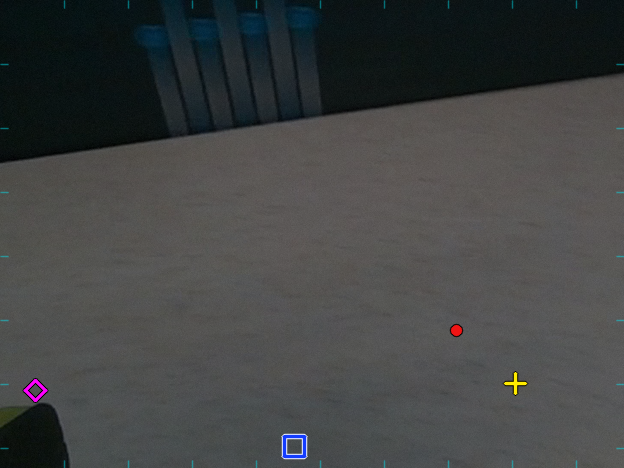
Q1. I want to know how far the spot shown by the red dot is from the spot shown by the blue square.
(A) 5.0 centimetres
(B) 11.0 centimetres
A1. B

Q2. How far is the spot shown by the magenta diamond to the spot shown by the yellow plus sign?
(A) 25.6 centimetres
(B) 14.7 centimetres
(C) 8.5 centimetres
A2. A

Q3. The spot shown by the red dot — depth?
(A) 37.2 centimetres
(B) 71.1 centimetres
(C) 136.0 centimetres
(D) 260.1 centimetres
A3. A

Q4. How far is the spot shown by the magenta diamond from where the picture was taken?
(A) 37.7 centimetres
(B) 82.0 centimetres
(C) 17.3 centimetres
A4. A

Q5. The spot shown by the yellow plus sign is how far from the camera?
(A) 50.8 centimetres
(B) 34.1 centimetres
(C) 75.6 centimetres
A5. B

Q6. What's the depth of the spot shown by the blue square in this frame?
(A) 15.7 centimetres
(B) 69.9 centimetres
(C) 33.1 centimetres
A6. C

